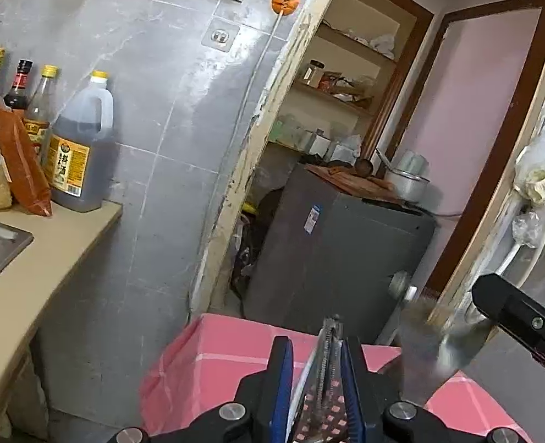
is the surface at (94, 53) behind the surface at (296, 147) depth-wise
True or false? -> False.
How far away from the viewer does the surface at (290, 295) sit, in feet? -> 4.2
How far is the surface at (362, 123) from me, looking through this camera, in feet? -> 6.7
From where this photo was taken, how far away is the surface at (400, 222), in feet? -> 4.0
